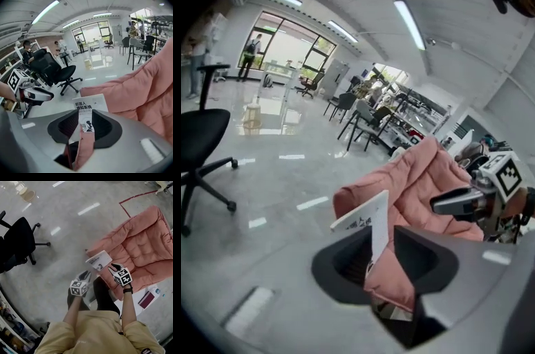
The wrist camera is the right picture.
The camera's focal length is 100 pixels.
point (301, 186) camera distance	0.8 meters.
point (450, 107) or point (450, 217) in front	Point (450, 217).
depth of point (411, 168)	0.5 meters.
